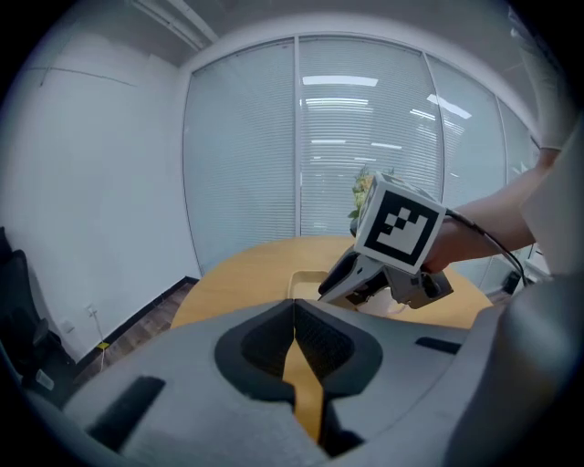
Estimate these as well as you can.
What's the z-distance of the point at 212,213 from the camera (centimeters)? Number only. 114.9
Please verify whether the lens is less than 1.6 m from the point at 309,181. yep
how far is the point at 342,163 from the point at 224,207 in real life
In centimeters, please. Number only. 98.6
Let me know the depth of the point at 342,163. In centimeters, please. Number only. 83.8
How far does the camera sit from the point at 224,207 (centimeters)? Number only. 110.4
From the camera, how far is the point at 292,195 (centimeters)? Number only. 96.6
